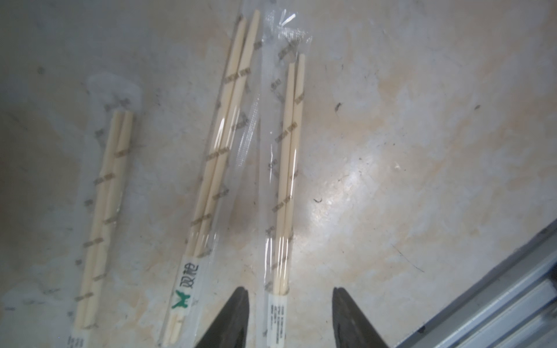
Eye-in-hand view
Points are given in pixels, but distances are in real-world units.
### distance the spot at pixel (184,329) and the spot at pixel (106,208)
No need to be exact.
around 9 cm

### between the spot at pixel (184,77) and the spot at pixel (380,238) which is further from camera
the spot at pixel (380,238)

### Who's farther from the camera here, the spot at pixel (184,329) or the spot at pixel (106,208)?
the spot at pixel (184,329)

### Tell me how far into the scene the spot at pixel (104,191) sits, measured from the camera. No need to be exact.
around 10 cm

### For this image, is the spot at pixel (395,72) less than 15 cm away from the camera?
yes

### What's the z-distance of the spot at pixel (97,160) from the camera? No need to be exact.
around 10 cm

